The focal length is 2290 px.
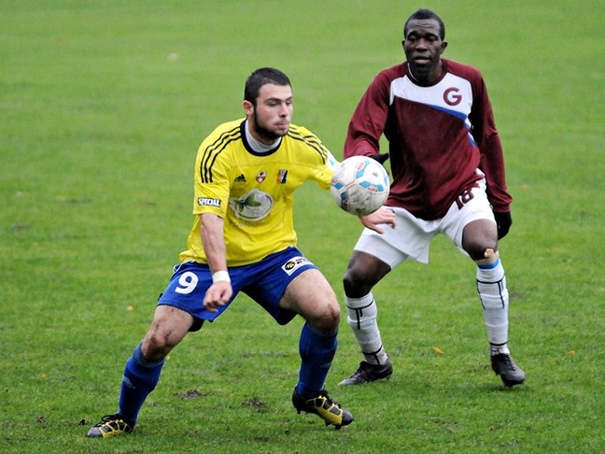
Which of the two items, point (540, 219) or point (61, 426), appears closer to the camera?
point (61, 426)

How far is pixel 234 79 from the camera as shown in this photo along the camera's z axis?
5048 centimetres

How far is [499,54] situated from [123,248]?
88.5ft

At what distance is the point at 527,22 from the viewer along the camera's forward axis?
59.2 metres

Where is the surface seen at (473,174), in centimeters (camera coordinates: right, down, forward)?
(126, -39, 1681)

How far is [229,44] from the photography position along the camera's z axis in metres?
58.5

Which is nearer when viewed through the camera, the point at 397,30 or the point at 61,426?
the point at 61,426

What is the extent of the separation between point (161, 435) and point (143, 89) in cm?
3477

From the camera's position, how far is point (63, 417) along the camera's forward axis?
50.3 feet

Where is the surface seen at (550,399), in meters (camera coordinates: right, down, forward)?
(1.69, 1.18, 15.66)

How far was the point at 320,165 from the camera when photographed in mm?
14875

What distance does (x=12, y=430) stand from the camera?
48.0ft

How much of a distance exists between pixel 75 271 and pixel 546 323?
21.2 feet

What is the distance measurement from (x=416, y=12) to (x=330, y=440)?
3.80 metres

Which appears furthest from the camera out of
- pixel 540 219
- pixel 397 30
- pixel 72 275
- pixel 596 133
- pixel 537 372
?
pixel 397 30

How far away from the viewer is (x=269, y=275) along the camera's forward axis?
14681mm

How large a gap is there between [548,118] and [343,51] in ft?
48.7

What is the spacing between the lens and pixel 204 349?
1883 centimetres

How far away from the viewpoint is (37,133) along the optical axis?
134 feet

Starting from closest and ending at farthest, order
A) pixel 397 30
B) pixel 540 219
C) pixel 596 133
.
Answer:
pixel 540 219, pixel 596 133, pixel 397 30

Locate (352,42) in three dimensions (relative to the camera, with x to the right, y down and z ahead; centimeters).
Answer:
(126, -464, 5774)

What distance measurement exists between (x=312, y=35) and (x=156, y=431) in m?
45.4
